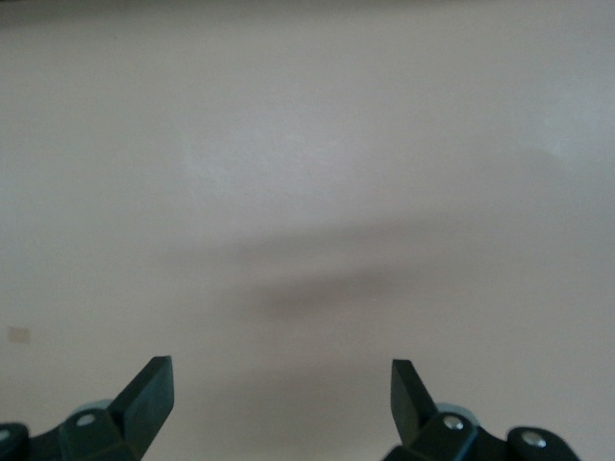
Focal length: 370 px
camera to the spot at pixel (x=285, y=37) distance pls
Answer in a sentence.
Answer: Seen from the camera, the spot at pixel (x=285, y=37) lies at a depth of 51.9 cm.
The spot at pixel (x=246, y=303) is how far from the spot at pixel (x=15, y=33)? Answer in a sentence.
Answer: The 3D distance between the spot at pixel (x=15, y=33) and the spot at pixel (x=246, y=303) comes to 48.7 cm.
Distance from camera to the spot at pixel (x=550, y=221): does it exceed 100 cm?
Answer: No.
